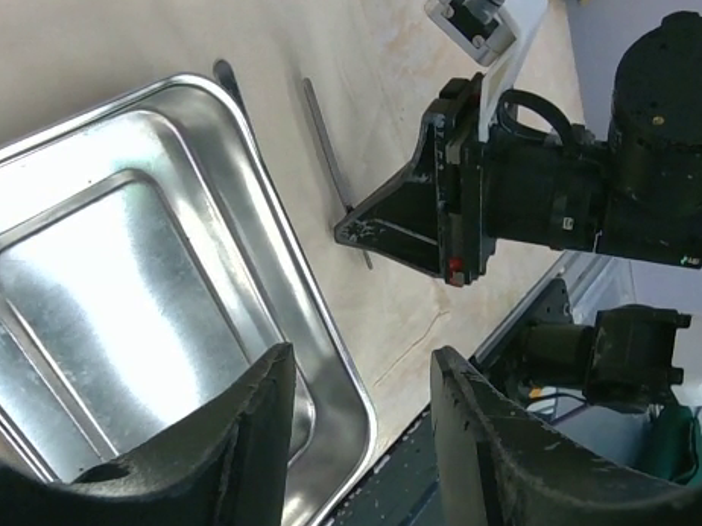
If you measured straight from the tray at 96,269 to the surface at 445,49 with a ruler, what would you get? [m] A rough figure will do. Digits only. 0.34
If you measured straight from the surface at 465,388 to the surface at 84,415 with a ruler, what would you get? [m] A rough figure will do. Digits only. 0.22
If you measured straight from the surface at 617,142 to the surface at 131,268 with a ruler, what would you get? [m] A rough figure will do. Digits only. 0.23
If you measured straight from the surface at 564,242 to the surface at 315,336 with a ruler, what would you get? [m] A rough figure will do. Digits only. 0.15
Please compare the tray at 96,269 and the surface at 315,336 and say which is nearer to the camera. tray at 96,269
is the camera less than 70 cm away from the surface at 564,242 yes
